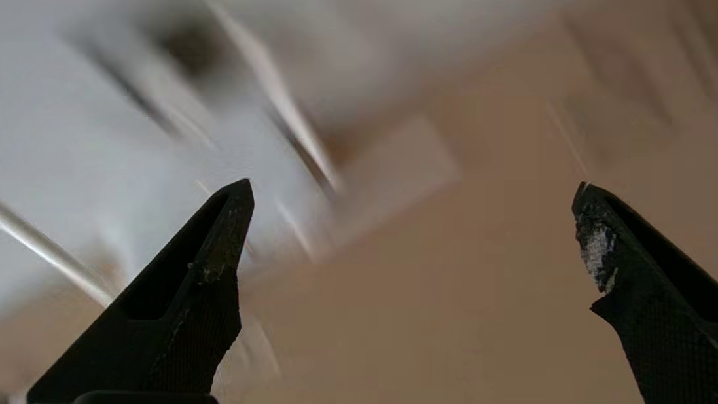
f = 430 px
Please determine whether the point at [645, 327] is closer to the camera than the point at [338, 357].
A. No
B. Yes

B.

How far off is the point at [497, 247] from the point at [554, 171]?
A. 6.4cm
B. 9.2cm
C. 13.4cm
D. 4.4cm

B.

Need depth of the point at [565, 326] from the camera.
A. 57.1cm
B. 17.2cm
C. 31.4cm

C.

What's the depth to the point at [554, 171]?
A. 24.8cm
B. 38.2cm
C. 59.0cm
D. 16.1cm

B.

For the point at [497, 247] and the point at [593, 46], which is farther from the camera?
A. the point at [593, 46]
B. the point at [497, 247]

A.

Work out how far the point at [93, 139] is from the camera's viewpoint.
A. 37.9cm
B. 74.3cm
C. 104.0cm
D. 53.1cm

A.

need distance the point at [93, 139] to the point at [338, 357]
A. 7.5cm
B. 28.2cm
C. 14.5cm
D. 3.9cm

B.

